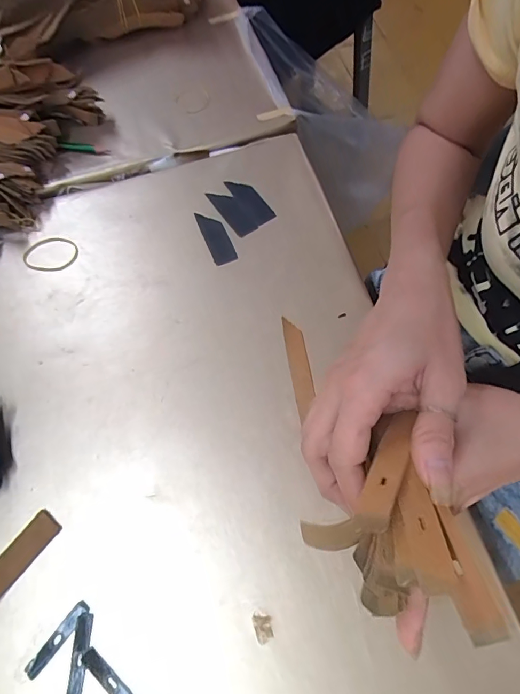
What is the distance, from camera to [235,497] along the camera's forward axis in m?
0.333

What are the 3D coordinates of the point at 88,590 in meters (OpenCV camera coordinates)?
(-0.125, 0.178, 0.314)

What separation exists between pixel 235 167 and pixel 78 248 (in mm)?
185

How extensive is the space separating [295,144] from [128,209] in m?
0.192

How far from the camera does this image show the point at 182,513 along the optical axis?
33.0 centimetres

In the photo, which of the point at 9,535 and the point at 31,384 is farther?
the point at 31,384

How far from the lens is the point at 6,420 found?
1.191ft

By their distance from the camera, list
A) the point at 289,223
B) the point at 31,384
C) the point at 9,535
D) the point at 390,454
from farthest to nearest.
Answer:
the point at 289,223
the point at 31,384
the point at 9,535
the point at 390,454

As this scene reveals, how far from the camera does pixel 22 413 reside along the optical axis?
365mm

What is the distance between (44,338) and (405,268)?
314 millimetres

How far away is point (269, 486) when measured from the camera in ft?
1.101

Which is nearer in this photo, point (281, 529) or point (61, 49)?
point (281, 529)

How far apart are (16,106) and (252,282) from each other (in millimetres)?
315

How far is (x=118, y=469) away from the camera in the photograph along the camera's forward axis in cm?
34.4

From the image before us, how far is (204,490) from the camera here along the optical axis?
1.099 feet

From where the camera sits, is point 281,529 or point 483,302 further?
point 483,302

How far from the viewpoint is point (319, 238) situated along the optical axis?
418 mm

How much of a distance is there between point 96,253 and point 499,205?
349 mm

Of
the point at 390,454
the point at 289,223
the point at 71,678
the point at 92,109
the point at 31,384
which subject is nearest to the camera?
the point at 390,454

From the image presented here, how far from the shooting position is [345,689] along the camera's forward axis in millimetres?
287

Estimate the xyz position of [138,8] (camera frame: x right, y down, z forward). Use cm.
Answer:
(-14.5, -40.2, 51.1)

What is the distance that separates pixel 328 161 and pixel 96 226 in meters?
0.481

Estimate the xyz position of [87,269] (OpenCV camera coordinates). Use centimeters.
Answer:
(-16.7, -7.5, 41.6)
